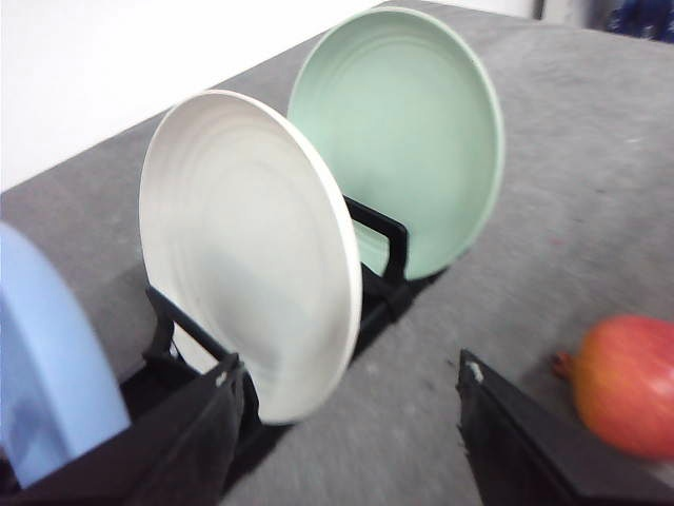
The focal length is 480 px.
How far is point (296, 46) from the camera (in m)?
0.798
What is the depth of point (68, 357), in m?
0.166
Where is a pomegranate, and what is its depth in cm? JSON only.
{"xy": [621, 373], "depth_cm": 26.0}
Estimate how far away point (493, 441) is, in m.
0.099
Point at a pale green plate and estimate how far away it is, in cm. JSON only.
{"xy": [394, 102], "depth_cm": 38.2}
